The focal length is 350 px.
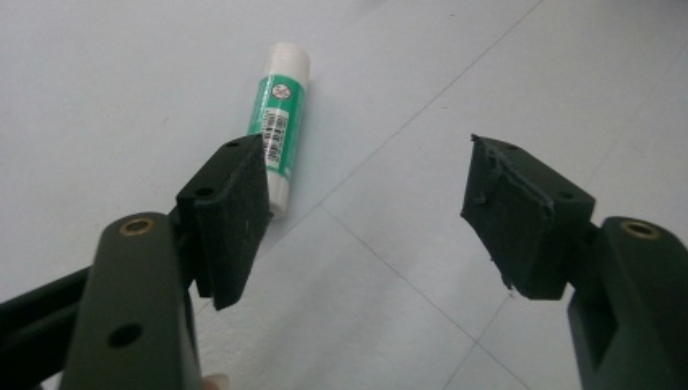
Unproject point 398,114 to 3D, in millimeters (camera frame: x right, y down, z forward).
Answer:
(31, -46, 201)

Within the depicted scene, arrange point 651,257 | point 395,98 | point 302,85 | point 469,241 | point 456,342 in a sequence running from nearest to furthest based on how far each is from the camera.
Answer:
point 651,257 → point 456,342 → point 469,241 → point 302,85 → point 395,98

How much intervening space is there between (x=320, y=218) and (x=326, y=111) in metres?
0.067

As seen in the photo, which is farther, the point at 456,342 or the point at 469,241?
the point at 469,241

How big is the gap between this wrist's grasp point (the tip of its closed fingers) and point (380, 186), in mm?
72

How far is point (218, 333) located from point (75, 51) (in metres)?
0.206

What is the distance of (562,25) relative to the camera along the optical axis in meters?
0.240

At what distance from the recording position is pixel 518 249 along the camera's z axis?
0.086m

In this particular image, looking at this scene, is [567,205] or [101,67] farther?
[101,67]

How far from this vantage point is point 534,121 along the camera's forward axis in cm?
20.0

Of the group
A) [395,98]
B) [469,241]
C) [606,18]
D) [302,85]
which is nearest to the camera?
[469,241]

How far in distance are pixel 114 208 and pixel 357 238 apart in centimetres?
11.9

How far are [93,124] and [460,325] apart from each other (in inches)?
8.50

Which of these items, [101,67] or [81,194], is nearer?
[81,194]

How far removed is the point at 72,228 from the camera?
0.165 metres

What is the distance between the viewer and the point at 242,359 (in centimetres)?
14.0

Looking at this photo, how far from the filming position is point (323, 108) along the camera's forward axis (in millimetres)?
202

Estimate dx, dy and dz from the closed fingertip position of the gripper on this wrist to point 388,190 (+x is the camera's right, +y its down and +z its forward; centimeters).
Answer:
(1.8, 0.2, 6.9)

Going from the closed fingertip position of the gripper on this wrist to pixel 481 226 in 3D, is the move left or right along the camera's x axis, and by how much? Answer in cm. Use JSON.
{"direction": "right", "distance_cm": 3.5}

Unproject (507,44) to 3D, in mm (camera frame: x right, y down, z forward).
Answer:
(107, -99, 230)

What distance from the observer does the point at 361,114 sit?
7.89 inches

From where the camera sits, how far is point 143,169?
18.1 cm

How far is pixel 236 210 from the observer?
0.287 feet

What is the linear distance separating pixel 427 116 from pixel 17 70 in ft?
0.817

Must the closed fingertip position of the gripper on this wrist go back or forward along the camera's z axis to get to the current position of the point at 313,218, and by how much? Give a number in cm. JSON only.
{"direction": "forward", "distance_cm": 6.2}

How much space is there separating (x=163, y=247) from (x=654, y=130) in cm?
25.2

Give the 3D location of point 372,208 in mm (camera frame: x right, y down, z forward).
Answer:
(14, 7, 173)
